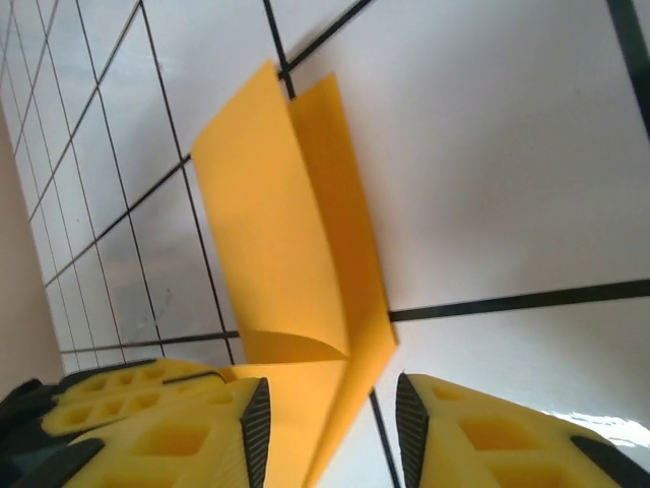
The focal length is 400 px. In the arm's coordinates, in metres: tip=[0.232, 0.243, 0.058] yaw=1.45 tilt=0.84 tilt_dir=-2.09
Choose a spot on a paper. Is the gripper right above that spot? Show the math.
Paper: at (280, 185)
Going straight down, the gripper lands at: (442, 338)
Gap right in the picture ≈ -0.072 m
Gap up in the picture ≈ 0.048 m
Picture right, in the arm's axes = (cos(yaw), sin(yaw)) = (cos(1.45), sin(1.45)) = (0.121, 0.993)
Picture up, in the arm's axes = (-sin(yaw), cos(yaw)) = (-0.993, 0.121)
Move = gap right × picture right + gap up × picture up = -0.072 × (0.121, 0.993) + 0.048 × (-0.993, 0.121) = (-0.056, -0.066) m
Target = tip + move = (0.232, 0.243) + (-0.056, -0.066) = (0.176, 0.177) m
Length of the move = √((-0.056)² + (-0.066)²) = 0.087 m
Lined up (within 0.02 m)? 0.087 ≥ 0.02, so no
